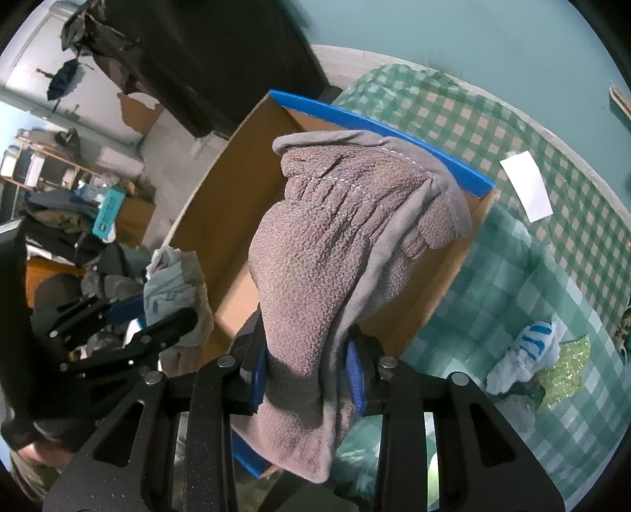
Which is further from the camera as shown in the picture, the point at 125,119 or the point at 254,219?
the point at 125,119

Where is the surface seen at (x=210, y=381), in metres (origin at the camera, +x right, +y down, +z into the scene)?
(-0.030, 0.040, 0.065)

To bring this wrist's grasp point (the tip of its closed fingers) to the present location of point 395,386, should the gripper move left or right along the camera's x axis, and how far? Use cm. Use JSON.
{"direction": "right", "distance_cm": 2.7}

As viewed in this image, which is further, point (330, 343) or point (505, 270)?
point (505, 270)

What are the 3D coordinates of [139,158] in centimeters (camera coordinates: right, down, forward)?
(-161.2, -93.5, 181.0)

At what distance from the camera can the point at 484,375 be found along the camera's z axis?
186mm

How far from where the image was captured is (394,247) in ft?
0.29

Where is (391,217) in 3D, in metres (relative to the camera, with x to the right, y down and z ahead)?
(0.033, -0.014, 0.088)

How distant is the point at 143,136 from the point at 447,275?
2.92m

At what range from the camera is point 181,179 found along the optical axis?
59.43 inches

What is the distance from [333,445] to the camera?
88mm

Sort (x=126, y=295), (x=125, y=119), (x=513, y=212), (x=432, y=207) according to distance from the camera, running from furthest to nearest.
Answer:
(x=125, y=119)
(x=126, y=295)
(x=513, y=212)
(x=432, y=207)

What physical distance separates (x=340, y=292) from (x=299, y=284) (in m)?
0.02

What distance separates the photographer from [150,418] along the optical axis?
0.150 ft

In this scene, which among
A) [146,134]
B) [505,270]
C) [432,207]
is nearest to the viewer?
[432,207]

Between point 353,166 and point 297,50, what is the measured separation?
974mm

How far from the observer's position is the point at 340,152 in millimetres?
95

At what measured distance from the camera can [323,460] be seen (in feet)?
0.28

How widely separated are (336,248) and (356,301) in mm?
22

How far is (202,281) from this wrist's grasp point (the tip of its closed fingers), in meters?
0.09

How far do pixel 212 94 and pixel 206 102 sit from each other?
36 mm

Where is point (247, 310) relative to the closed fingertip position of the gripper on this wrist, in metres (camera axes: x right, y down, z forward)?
(-0.077, 0.036, 0.174)

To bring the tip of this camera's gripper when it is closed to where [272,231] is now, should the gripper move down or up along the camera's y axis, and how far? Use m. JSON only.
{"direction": "up", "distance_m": 0.046}

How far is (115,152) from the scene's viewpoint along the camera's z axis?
1.48 meters

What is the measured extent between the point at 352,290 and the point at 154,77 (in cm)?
80.3

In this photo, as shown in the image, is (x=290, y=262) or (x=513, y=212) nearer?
(x=290, y=262)

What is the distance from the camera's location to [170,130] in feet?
5.71
